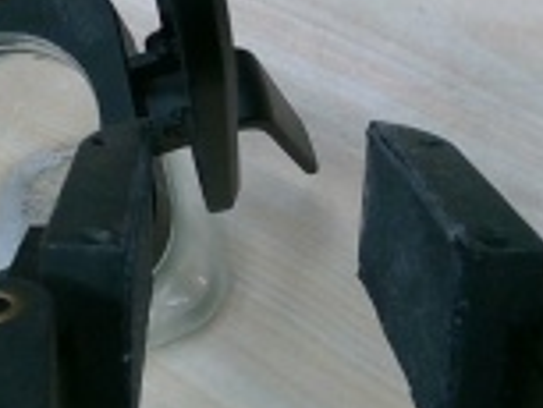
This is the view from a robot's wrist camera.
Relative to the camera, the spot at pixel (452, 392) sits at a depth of 3.2 in.
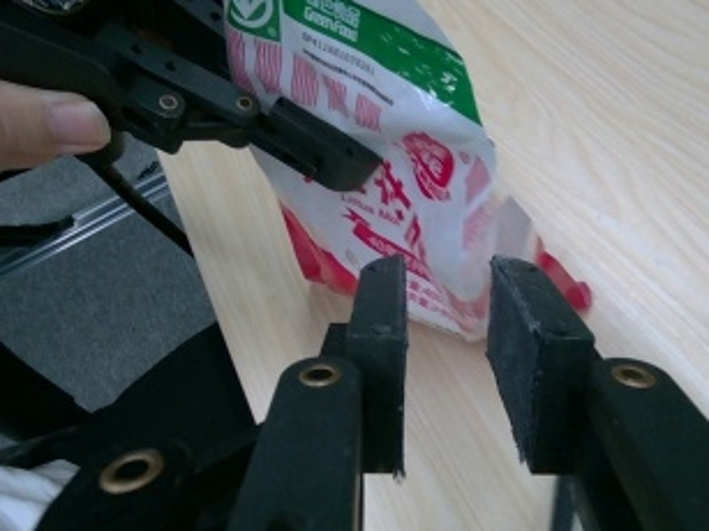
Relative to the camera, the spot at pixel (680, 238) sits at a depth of 10.3 in.
